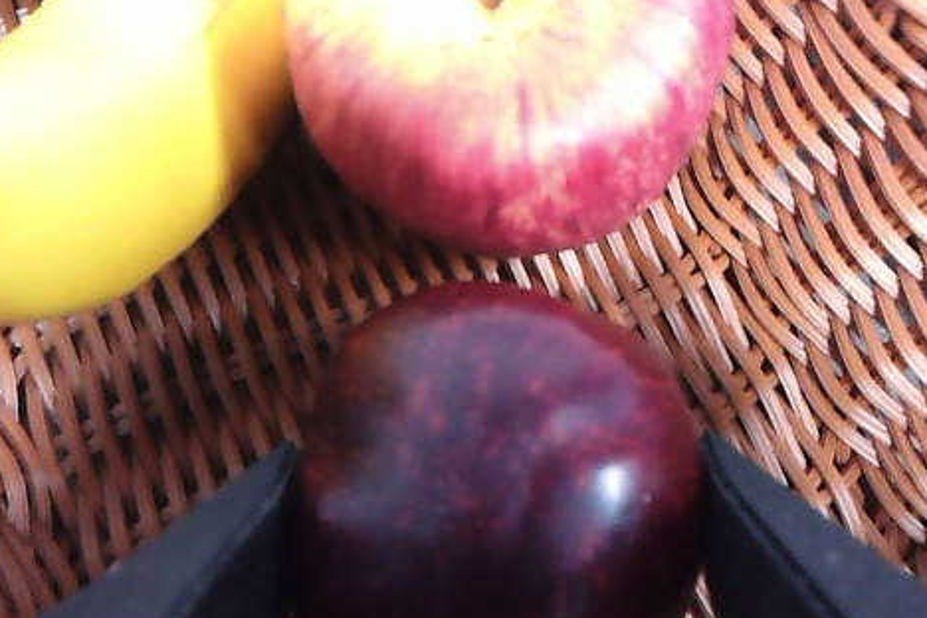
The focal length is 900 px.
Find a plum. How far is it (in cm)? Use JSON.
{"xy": [500, 496], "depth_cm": 9.6}
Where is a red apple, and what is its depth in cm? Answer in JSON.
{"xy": [508, 10], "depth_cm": 12.4}
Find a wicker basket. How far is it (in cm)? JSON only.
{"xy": [886, 226], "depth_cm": 14.4}
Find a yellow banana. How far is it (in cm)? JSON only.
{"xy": [92, 131], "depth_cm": 11.9}
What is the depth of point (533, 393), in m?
0.101
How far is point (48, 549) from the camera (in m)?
0.153
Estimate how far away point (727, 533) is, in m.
0.103
